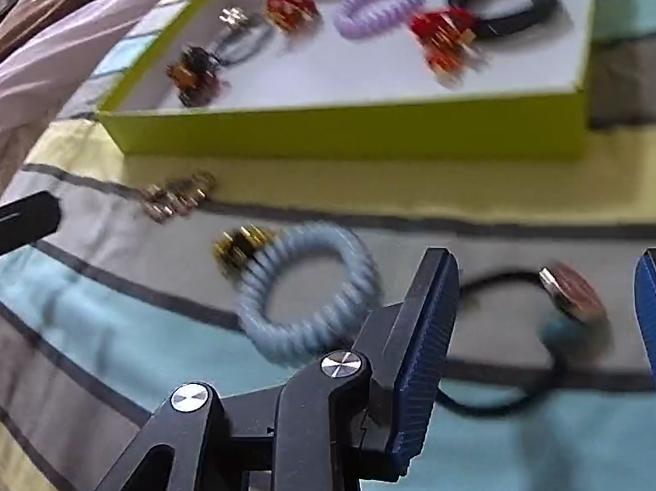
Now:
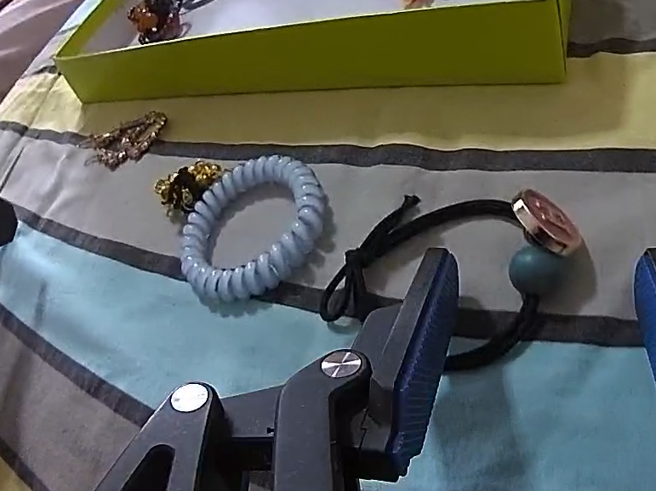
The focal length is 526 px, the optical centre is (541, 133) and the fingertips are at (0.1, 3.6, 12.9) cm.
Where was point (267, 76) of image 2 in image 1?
[312, 146]
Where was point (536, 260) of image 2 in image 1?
[562, 326]
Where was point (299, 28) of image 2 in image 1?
[343, 107]
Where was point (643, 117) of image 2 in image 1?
out of view
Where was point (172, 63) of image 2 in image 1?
[217, 128]
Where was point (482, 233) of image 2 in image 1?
[514, 298]
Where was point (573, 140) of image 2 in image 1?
[594, 214]
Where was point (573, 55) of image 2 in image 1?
[593, 130]
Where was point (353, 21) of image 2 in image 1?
[394, 104]
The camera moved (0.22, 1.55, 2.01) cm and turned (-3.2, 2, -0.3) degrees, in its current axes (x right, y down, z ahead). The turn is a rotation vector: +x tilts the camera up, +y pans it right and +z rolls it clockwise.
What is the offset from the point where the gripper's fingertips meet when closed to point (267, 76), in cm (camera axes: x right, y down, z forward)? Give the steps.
Match in image 1: (312, 146)
Lens distortion: too large to triangulate
Depth ~ 18.3 cm
Right of the camera ~ -10.6 cm
Down from the camera ~ -2.2 cm
From the fingertips = (right, down, depth) - fingertips = (-10.6, -2.2, 18.3) - (0.1, 3.6, 12.9) = (-10.7, -5.8, 5.4) cm
If I closed now, would that point be between the fingertips? no
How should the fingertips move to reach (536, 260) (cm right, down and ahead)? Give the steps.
Match in image 1: (562, 326)
Lens distortion: too large to triangulate
Depth ~ 12.2 cm
Right of the camera = (x - centre x) * depth / focal length = (536 - 541) * 12.2 / 526 = -0.1 cm
Down from the camera = (y - centre y) * depth / focal length = (260 - 133) * 12.2 / 526 = 2.9 cm
From the fingertips = (right, down, depth) - fingertips = (-0.1, 2.9, 12.2) - (0.1, 3.6, 12.9) = (-0.2, -0.7, -0.7) cm
If I closed now, would that point be between the fingertips? yes
